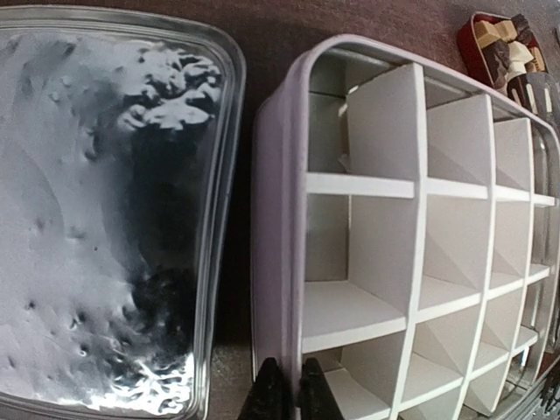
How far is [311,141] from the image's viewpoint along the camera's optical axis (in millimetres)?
129

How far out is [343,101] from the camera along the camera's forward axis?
133mm

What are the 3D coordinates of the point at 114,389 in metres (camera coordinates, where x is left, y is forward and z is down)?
(0.079, 0.103, 0.078)

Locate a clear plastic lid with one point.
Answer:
(87, 219)

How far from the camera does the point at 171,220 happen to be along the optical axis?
11.2 centimetres

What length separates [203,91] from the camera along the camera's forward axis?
11.4cm

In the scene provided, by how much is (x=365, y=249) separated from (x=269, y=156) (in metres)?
0.06

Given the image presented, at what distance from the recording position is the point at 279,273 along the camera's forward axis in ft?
0.27

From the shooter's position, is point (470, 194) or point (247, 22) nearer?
point (470, 194)

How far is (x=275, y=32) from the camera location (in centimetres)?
12.3

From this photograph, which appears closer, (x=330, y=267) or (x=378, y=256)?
(x=378, y=256)

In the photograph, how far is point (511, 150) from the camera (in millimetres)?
116

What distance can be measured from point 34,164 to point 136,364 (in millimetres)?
96

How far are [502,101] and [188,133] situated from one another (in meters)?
0.14

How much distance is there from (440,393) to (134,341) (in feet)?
0.44

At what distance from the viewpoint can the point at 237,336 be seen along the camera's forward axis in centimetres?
12.4

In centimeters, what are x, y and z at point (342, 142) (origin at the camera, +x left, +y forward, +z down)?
(-2.6, 13.4, -3.6)
